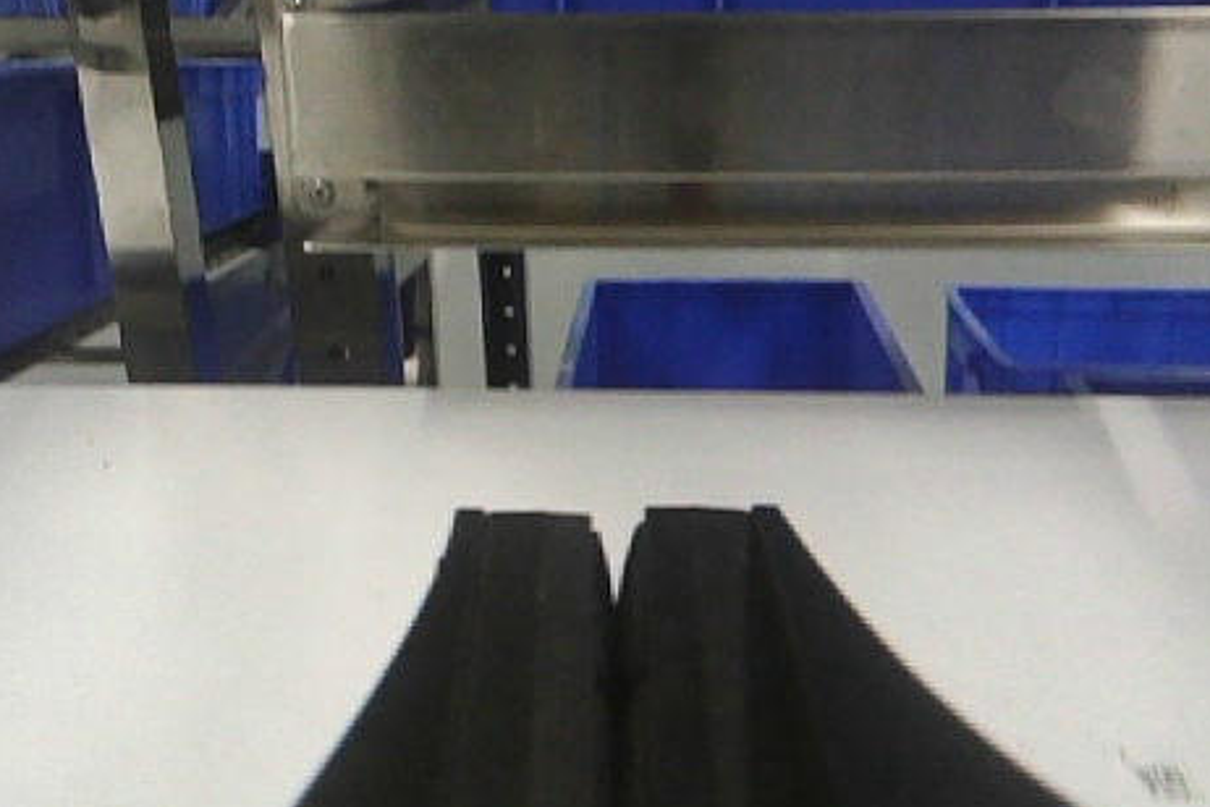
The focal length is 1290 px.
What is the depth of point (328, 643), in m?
0.434
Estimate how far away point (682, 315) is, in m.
1.444
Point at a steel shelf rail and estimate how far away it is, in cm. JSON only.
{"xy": [881, 119], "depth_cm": 53.7}
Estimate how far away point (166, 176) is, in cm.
67.3
